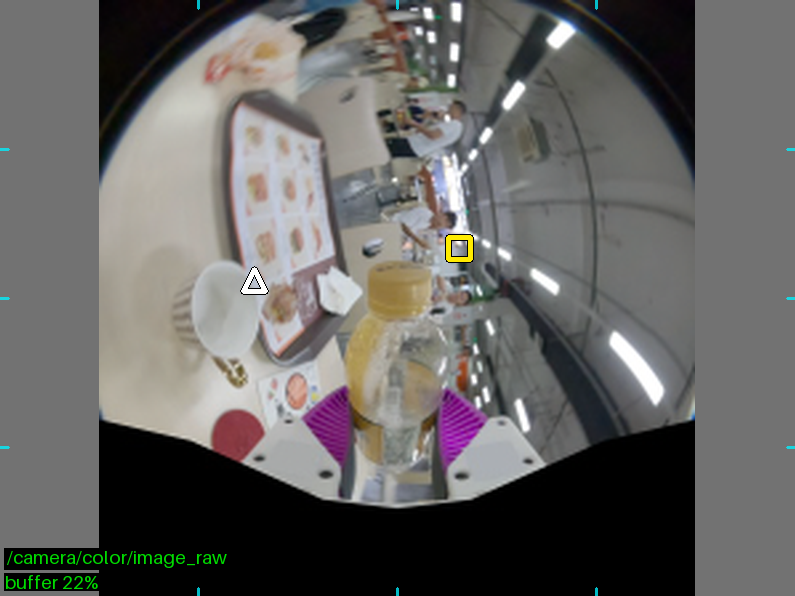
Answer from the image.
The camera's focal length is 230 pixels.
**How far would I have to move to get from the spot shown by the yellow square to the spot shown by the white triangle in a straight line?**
7.46 m

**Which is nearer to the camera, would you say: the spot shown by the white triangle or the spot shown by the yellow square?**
the spot shown by the white triangle

